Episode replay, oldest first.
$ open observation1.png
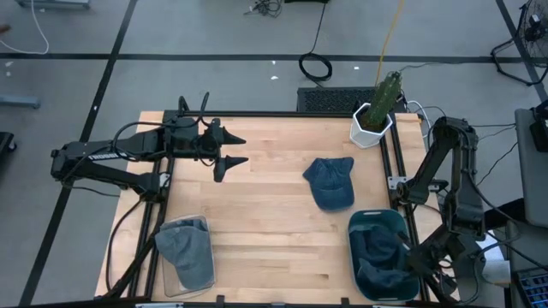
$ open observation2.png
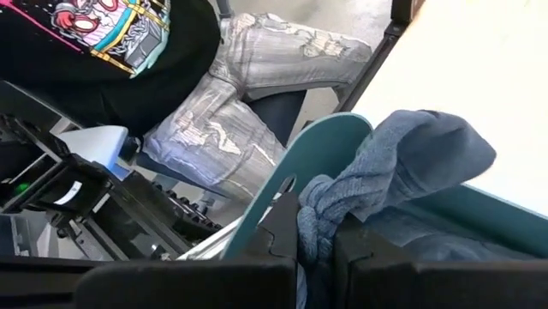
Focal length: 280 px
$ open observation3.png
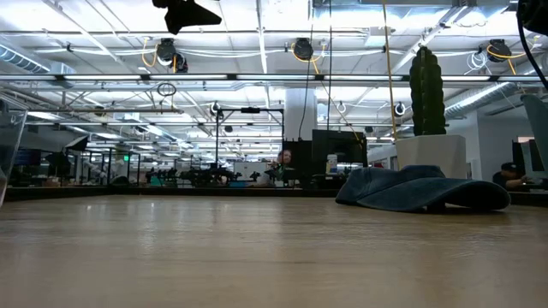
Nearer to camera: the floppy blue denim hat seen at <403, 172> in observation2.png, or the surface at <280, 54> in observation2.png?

The floppy blue denim hat seen at <403, 172> in observation2.png is nearer the lens.

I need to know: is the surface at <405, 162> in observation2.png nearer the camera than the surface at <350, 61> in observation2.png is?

Yes.

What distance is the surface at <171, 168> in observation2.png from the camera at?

Roughly 70.8 centimeters from the viewpoint.

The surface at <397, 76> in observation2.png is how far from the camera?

I'd say 35.6 centimeters.

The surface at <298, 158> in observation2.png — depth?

Its depth is about 22.8 centimeters.

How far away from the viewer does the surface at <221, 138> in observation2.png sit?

The surface at <221, 138> in observation2.png sits about 63.0 centimeters away.

